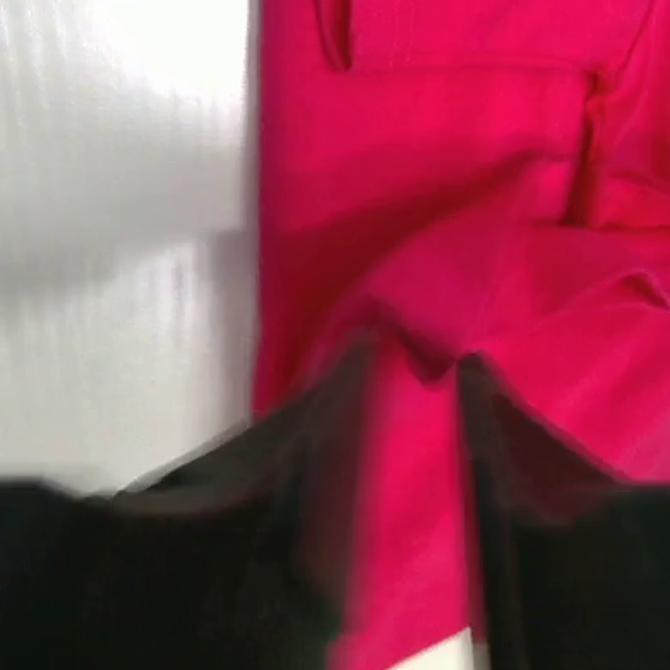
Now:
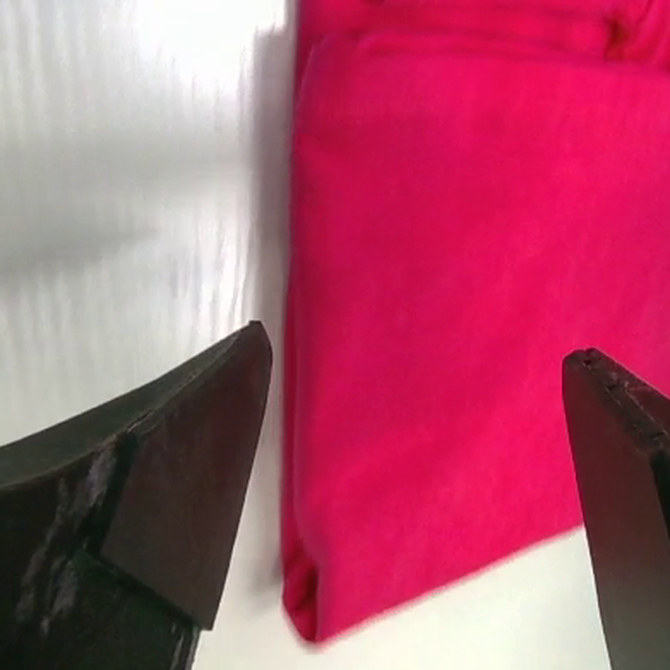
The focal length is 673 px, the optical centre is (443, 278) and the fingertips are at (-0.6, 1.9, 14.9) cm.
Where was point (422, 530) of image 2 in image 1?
[401, 596]
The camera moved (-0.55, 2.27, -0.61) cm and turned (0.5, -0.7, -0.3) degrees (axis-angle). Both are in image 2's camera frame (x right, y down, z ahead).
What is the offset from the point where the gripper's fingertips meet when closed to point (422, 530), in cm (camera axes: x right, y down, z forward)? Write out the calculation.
Match in image 1: (401, 596)
Lens distortion: small
Without the rotation = (401, 596) rotated by (-0.5, 0.7, 0.3) degrees = (407, 603)
Shift in y = 603 - 530 = 73 px
Pixels from centre = 603 - 278 = 325 px
Depth = (focal length * move down - pixels from centre * move ahead) / shift = (673 * 2.27 - 325 * (-0.61)) / 73 = (1527.71 - (-198.25)) / 73 = 1725.96 / 73 = 23.6 cm
Right of the camera = (x - centre x) * depth / focal length = (422 - 443) * 23.6 / 673 = -0.7 cm
Down from the camera = (y - centre y) * depth / focal length = (530 - 278) * 23.6 / 673 = 8.8 cm
From the fingertips = (right, down, depth) - fingertips = (-0.7, 8.8, 23.6) - (-0.6, 1.9, 14.9) = (-0.1, 6.9, 8.7) cm
If I closed now, would that point be between the fingertips? no
